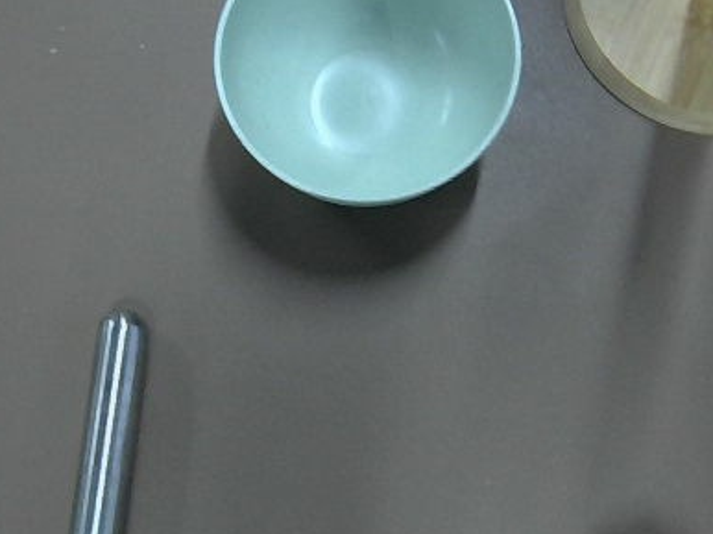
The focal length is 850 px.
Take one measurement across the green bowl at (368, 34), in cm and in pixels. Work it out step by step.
Actual span: about 13.3 cm
Opposite edges: (215, 59), (519, 59)
Apparent span = 519 - 215 = 304 px
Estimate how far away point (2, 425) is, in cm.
41.6
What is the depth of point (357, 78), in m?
0.425
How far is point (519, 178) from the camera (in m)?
0.417
